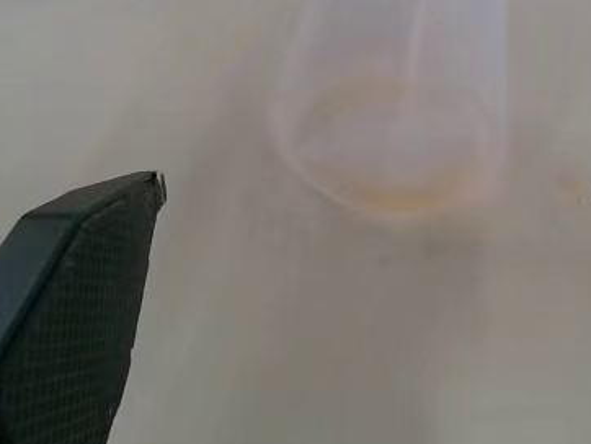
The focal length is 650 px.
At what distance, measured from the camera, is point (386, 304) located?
20.0cm

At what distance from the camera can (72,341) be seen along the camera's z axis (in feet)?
0.24

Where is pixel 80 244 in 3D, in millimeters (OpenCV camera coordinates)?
(-24, 2, 75)

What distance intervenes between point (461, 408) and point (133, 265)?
118mm

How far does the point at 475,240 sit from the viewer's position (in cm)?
21.7

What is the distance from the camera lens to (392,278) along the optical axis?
8.12 inches

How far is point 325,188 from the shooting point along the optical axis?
0.23m

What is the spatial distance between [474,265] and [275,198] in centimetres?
7.1

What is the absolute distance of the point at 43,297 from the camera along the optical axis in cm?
6.7

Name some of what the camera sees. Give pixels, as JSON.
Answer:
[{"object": "bottle", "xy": [417, 10]}]

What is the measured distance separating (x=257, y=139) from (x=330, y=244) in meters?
0.06

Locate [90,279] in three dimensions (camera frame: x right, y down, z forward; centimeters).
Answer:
(-2.3, 0.6, 7.7)

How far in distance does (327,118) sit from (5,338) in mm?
201

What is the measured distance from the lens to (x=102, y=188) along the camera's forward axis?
3.58 inches

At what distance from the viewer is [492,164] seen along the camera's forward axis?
24.0 cm
